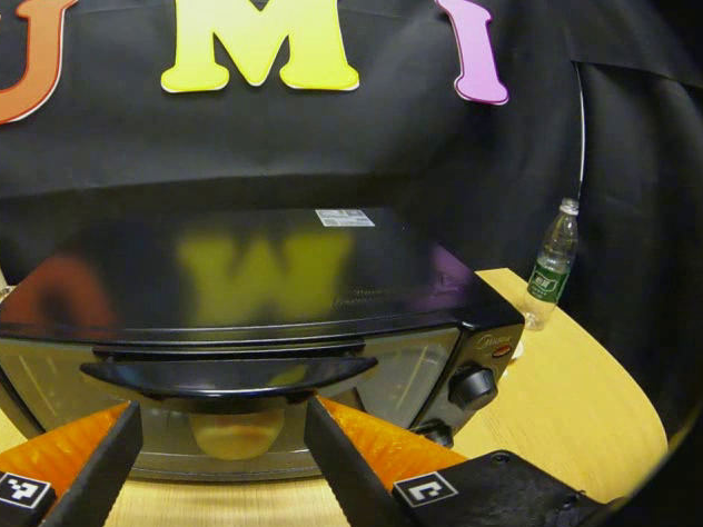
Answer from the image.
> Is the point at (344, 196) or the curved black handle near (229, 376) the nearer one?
curved black handle near (229, 376)
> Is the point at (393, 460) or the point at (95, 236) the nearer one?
point at (393, 460)
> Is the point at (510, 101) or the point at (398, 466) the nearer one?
point at (398, 466)
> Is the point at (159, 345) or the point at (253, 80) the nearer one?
point at (159, 345)
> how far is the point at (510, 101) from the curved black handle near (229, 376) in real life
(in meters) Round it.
0.77
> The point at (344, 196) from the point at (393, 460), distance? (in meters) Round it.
0.52
